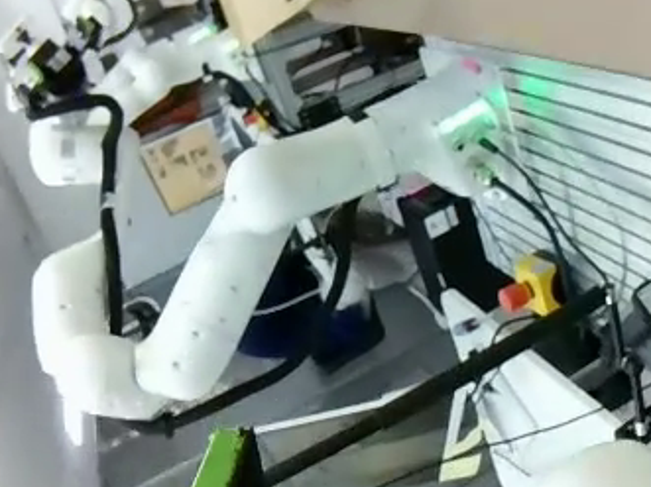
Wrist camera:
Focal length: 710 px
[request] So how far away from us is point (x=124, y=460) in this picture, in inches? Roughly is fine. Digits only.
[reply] 172
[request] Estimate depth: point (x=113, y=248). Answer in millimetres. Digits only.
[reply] 1056
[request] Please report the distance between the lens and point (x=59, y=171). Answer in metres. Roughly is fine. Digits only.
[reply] 1.08
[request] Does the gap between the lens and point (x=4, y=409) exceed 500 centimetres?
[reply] no
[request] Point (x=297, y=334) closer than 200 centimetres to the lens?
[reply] no
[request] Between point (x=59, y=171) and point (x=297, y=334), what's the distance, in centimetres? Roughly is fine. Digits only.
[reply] 217
